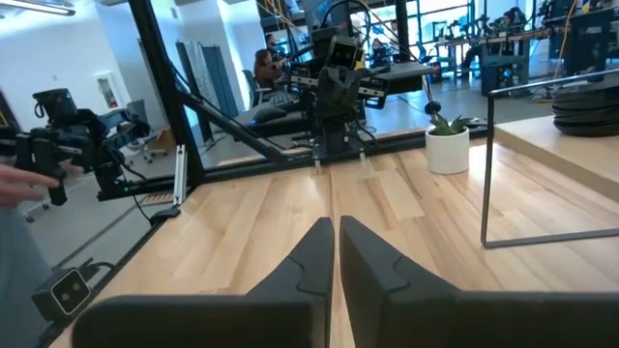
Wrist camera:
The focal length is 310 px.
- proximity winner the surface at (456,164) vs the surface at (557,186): the surface at (557,186)
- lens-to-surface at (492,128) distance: 12.4 in
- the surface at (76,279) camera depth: 15.7 in
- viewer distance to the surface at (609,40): 137.7 in
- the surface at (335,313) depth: 12.6 in
